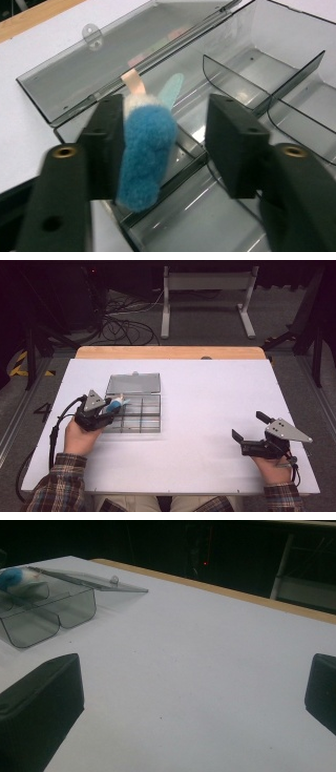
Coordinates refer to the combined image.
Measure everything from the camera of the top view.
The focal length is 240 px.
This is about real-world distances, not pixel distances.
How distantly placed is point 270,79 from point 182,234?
14.0 cm

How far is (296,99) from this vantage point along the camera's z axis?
0.601ft

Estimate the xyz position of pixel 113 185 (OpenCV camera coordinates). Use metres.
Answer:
(-0.020, 0.021, 0.084)

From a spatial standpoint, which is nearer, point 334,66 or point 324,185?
point 324,185

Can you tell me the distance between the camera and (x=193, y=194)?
0.485 feet

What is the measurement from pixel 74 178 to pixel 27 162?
139 millimetres

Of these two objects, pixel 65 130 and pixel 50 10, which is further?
pixel 50 10

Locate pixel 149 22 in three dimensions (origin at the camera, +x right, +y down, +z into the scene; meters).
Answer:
(-0.022, -0.116, 0.264)

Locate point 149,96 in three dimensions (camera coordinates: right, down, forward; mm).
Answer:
(-12, -17, 139)

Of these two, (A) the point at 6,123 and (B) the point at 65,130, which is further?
(A) the point at 6,123

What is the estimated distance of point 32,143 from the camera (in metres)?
0.183

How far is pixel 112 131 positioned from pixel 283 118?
0.461 ft

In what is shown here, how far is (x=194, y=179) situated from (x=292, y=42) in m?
0.132

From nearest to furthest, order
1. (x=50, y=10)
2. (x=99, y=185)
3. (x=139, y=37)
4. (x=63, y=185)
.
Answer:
(x=63, y=185) < (x=99, y=185) < (x=139, y=37) < (x=50, y=10)

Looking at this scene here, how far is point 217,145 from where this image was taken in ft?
0.334

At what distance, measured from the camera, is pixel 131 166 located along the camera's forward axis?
0.121 metres

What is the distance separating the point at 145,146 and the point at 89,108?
47 mm

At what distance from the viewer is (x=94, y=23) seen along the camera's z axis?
27.7cm

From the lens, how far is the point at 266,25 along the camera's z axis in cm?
19.6

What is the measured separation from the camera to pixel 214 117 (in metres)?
0.103

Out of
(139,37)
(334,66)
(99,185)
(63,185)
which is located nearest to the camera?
(63,185)

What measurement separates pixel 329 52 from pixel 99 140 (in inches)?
6.95

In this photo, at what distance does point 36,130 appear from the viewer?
190mm
